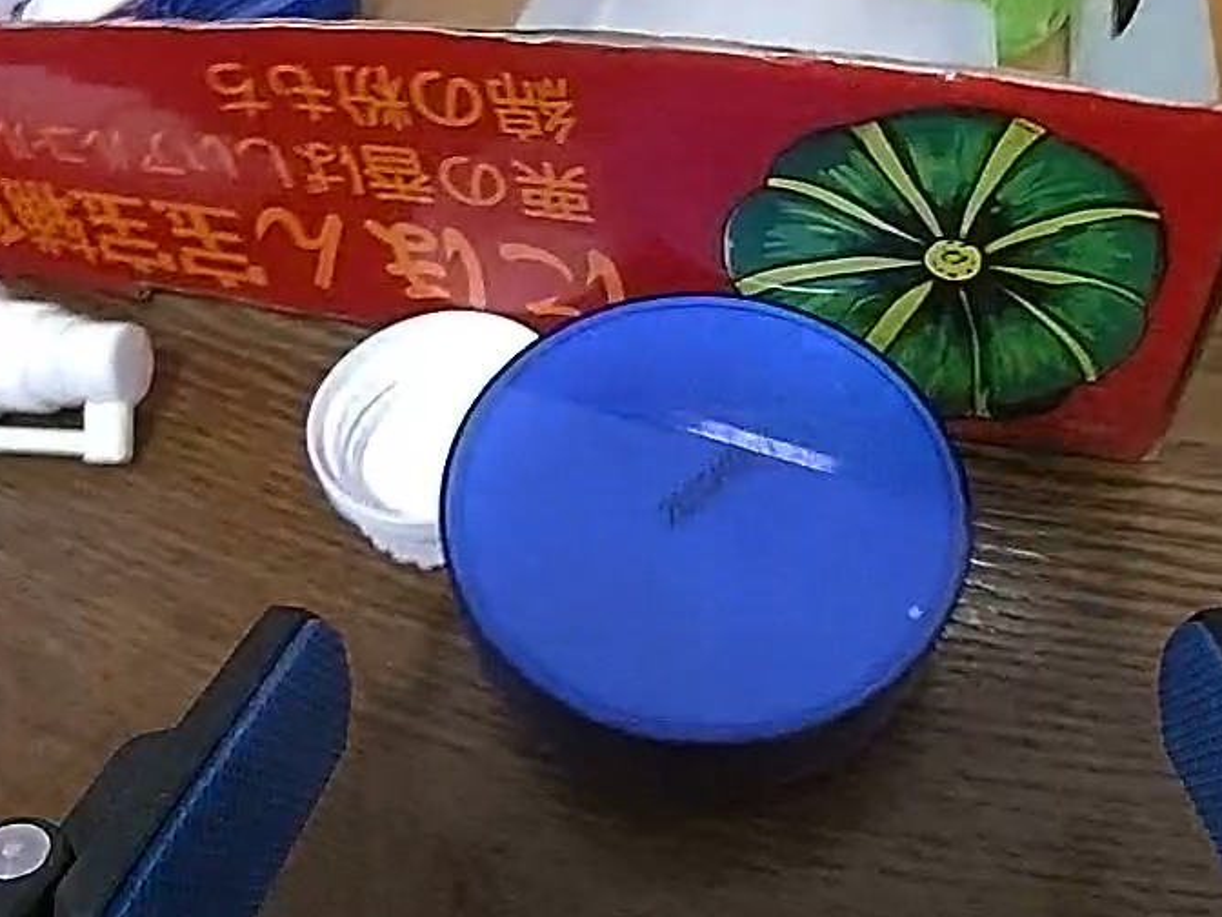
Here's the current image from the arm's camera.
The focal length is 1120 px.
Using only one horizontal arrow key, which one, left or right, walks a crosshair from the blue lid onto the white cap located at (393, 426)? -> left
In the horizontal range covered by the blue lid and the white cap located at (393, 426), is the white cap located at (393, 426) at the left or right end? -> left
